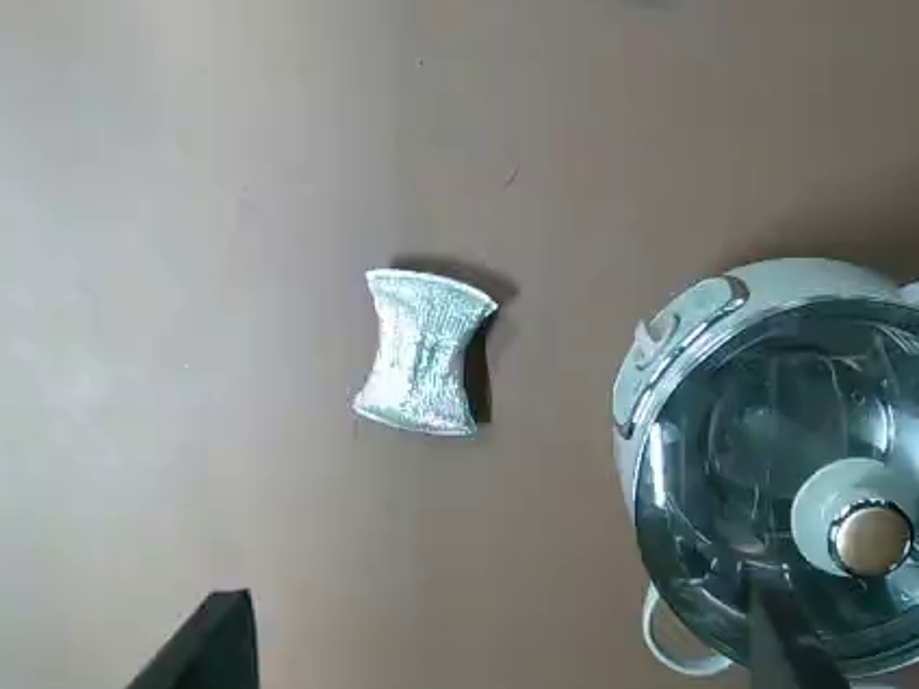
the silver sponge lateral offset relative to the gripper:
Left by 0.089 m
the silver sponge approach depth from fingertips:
0.437 m
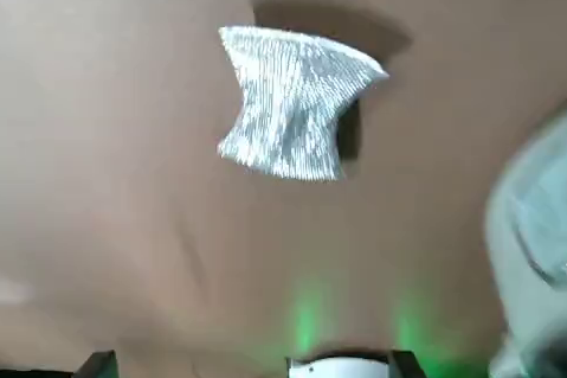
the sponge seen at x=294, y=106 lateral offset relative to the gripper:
Right by 0.015 m
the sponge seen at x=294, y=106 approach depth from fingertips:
0.131 m
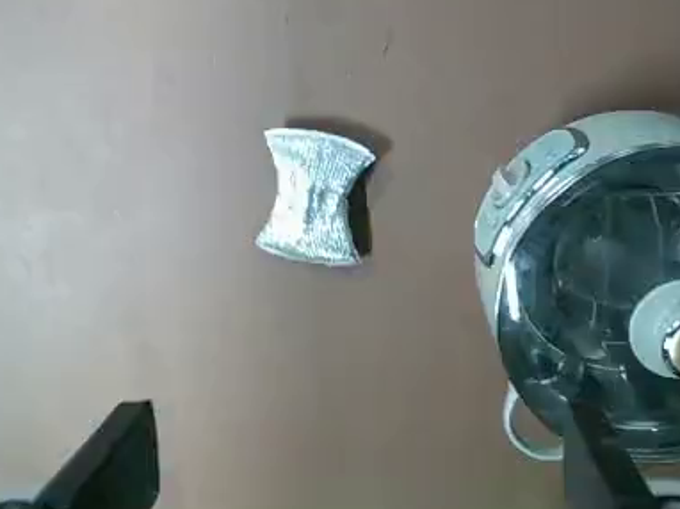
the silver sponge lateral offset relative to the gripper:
Left by 0.071 m
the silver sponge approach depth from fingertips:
0.429 m
